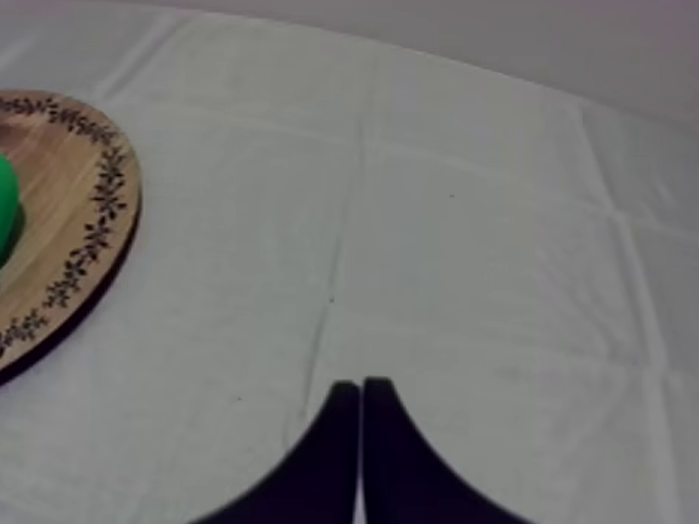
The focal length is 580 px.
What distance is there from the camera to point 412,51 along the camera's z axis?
1.964ft

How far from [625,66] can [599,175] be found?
17.5cm

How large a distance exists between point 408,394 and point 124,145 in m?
0.26

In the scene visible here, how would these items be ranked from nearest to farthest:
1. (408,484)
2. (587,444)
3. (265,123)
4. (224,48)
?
(408,484), (587,444), (265,123), (224,48)

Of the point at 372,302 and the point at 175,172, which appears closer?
the point at 372,302

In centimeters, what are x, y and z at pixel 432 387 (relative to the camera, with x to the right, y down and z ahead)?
(4.5, 6.9, 31.4)

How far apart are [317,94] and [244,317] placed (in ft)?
0.83

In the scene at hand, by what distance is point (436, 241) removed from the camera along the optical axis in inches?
15.61

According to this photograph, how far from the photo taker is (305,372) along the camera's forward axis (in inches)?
11.98

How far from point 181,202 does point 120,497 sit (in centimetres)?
20.6

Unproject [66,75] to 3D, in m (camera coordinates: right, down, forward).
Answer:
(-0.262, -0.171, 0.470)

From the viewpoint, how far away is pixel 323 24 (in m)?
0.60

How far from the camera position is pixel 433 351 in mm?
331

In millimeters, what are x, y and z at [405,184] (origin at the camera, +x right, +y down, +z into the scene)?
(42, -58, 434)

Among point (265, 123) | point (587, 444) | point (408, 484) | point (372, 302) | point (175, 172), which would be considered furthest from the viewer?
point (265, 123)

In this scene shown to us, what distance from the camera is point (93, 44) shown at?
516 millimetres

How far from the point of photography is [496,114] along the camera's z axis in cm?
53.8

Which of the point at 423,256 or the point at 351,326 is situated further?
the point at 423,256

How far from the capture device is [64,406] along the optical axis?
0.861ft

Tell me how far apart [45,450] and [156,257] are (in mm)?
139

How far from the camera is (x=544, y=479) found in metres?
0.28

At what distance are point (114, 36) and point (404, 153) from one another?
0.33 m

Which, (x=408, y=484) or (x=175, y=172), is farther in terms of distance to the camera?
(x=175, y=172)
